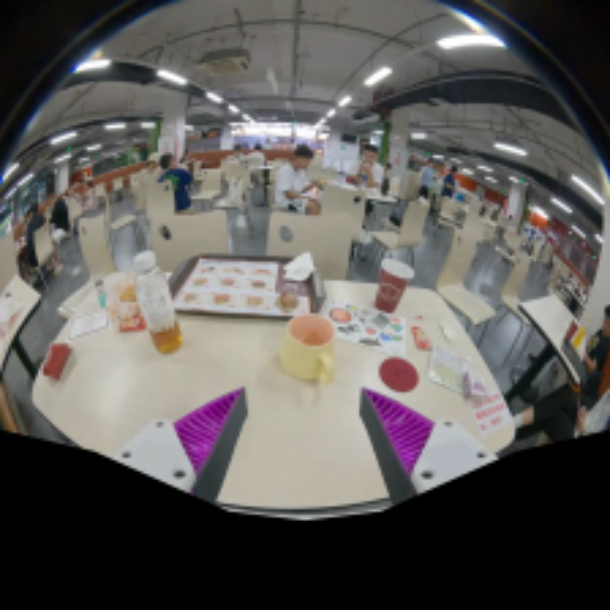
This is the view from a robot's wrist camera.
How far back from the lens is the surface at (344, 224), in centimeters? 93.7cm
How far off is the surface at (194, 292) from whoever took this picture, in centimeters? 59.3cm
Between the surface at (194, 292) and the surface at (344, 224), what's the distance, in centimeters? 64.6cm
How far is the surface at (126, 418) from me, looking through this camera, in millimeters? 289mm
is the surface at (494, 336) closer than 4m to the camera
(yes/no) Yes
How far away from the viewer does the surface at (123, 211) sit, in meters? 3.590m
